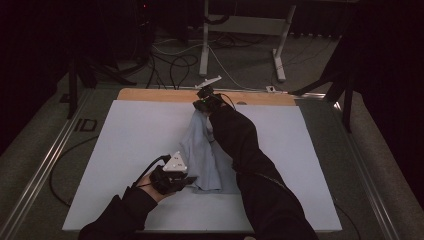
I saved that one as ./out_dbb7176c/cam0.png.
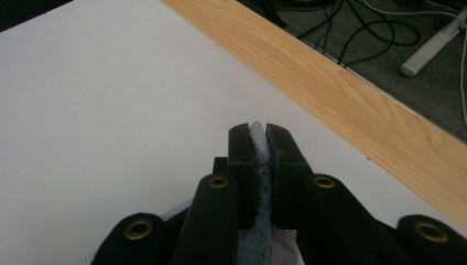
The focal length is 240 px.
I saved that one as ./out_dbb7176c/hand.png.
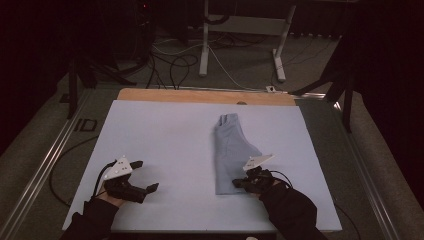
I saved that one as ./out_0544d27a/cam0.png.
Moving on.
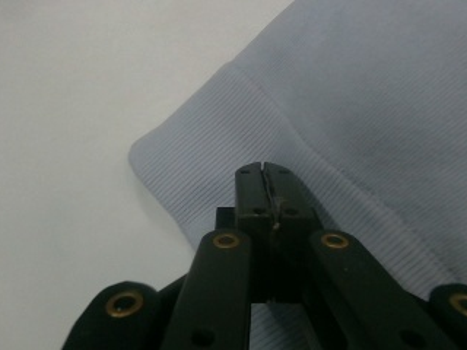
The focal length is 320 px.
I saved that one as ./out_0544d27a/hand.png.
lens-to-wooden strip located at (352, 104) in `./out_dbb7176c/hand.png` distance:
0.27 meters.
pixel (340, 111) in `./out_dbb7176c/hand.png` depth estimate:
0.26 meters.
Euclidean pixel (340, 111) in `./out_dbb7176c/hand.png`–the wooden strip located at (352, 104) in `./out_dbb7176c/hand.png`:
0.02 meters.
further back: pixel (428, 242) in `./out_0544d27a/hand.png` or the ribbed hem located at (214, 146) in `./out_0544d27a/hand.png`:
The ribbed hem located at (214, 146) in `./out_0544d27a/hand.png`.
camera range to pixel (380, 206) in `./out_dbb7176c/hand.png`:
0.19 meters.
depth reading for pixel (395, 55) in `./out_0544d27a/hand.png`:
0.12 meters.
